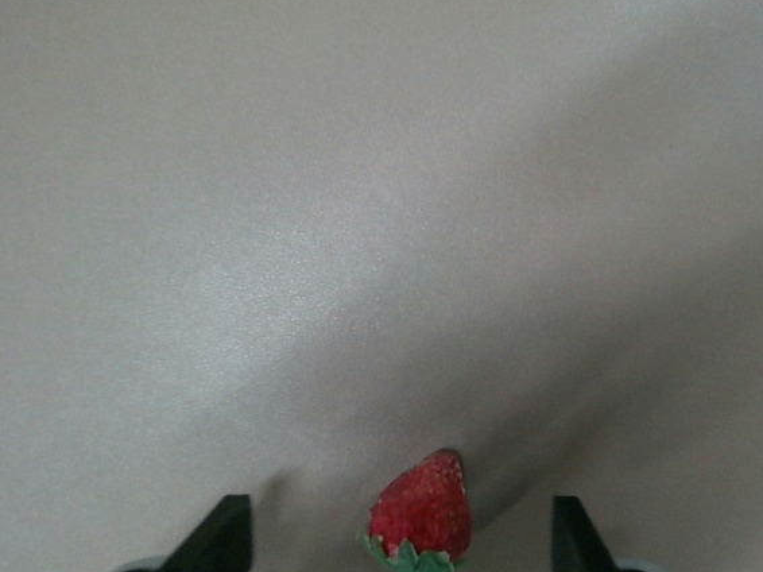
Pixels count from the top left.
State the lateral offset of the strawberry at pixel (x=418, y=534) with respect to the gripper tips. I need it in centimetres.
right by 0.6 cm
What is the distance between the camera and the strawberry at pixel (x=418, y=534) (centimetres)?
14.4 cm
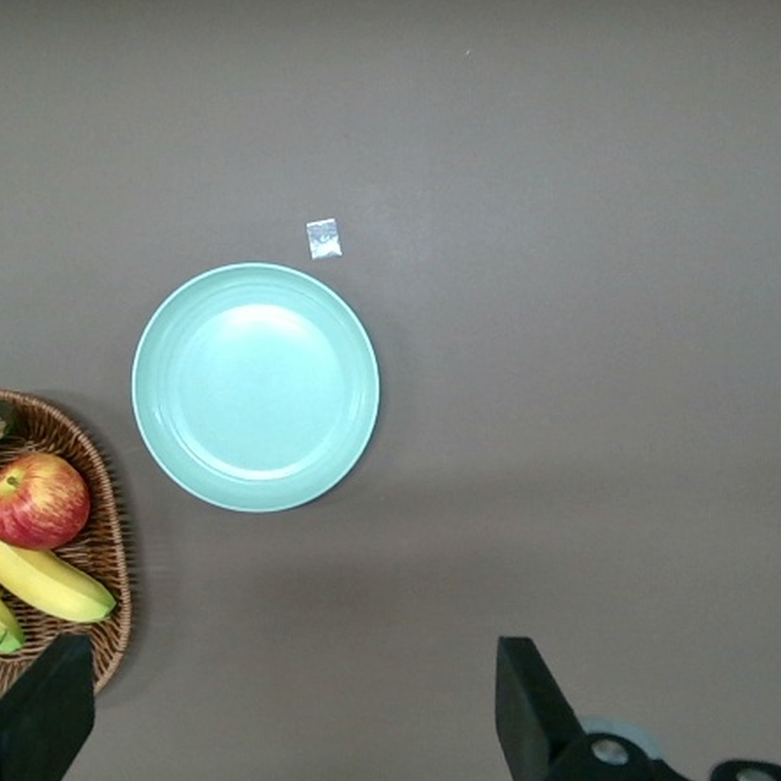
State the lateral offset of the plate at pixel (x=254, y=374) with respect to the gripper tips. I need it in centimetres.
left by 6.0 cm
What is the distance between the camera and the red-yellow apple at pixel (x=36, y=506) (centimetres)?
51.3 cm
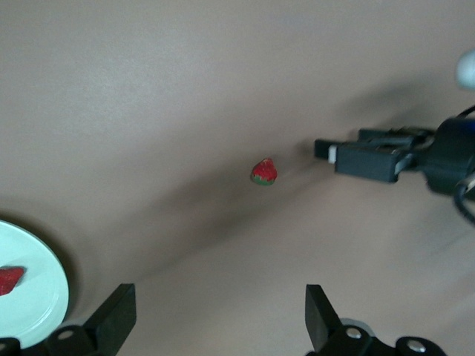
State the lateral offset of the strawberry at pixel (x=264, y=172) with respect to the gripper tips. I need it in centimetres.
right by 4.2 cm
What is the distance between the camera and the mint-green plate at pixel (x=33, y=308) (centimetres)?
35.7 cm
